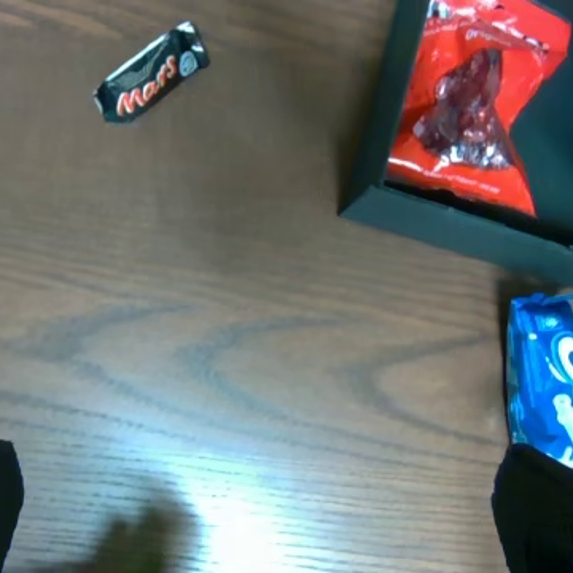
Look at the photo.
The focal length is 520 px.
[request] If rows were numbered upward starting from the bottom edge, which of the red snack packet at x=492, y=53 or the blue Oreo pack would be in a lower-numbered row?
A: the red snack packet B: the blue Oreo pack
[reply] B: the blue Oreo pack
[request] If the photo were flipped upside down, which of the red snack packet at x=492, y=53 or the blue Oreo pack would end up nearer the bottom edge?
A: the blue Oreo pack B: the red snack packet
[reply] B: the red snack packet
